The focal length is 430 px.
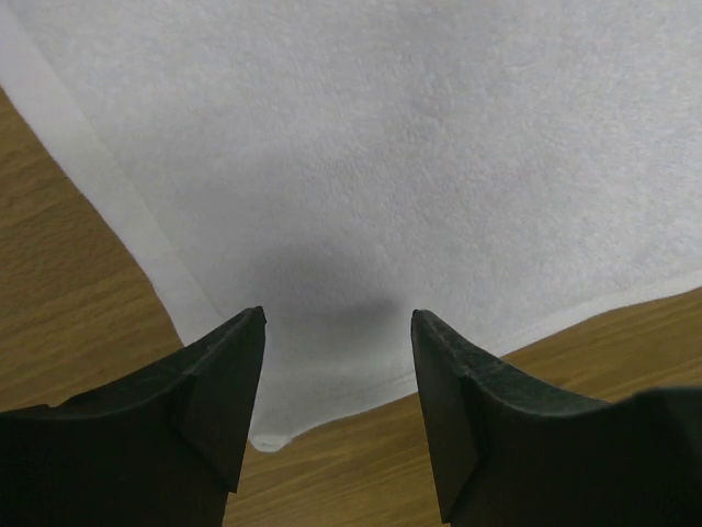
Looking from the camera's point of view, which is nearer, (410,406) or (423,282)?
(423,282)

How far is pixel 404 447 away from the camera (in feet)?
0.673

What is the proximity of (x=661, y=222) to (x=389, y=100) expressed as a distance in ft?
0.369

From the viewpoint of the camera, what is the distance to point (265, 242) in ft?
0.527

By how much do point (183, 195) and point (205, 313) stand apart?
4.8cm

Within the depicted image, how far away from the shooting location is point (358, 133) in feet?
0.477

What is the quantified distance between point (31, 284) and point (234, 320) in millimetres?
98

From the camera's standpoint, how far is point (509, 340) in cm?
18.0

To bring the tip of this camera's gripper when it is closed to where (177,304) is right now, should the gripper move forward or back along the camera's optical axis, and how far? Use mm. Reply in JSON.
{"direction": "forward", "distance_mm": 21}

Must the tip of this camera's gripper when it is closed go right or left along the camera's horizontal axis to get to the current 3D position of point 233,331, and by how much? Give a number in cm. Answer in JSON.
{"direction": "left", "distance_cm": 2.8}

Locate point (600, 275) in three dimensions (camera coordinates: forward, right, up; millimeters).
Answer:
(168, 97, -2)

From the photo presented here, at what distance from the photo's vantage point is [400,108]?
0.142 metres

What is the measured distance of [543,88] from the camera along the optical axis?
14.0cm

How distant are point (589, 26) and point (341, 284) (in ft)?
0.390

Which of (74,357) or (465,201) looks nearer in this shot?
(465,201)

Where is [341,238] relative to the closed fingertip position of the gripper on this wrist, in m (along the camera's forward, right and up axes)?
(0.011, 0.001, 0.028)

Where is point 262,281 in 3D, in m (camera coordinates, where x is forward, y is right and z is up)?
(0.167, -0.036, -0.005)

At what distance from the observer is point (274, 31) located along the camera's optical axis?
0.133 metres

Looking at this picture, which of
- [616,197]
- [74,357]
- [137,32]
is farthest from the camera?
[74,357]

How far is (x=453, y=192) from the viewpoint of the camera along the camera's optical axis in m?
0.154

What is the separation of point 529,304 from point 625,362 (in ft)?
0.187

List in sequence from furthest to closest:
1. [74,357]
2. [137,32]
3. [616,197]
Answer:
[74,357], [616,197], [137,32]

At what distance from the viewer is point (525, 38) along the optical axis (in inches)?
5.28

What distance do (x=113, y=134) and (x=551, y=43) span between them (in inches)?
5.79

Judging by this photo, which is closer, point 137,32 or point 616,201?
point 137,32

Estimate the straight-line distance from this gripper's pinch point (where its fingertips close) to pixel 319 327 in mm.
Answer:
29

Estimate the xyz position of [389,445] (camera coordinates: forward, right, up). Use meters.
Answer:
(0.204, 0.017, -0.084)
